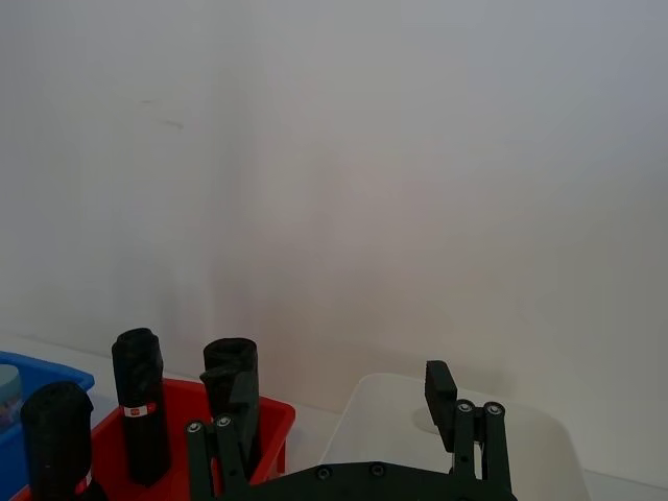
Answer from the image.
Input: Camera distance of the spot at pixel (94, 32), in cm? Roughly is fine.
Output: Around 47 cm.
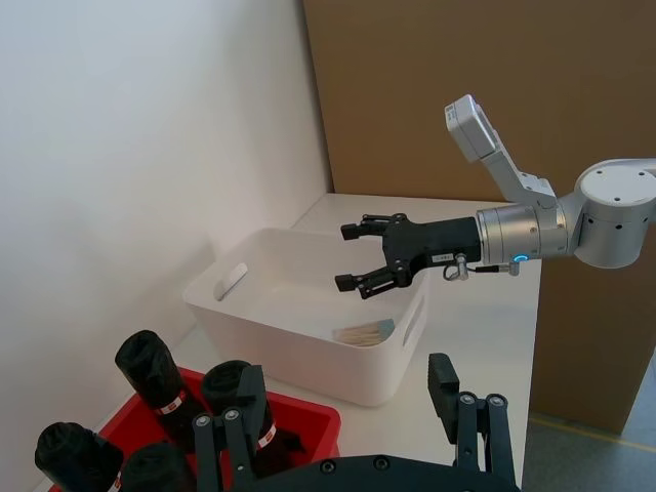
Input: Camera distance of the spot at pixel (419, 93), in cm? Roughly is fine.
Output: Around 78 cm.
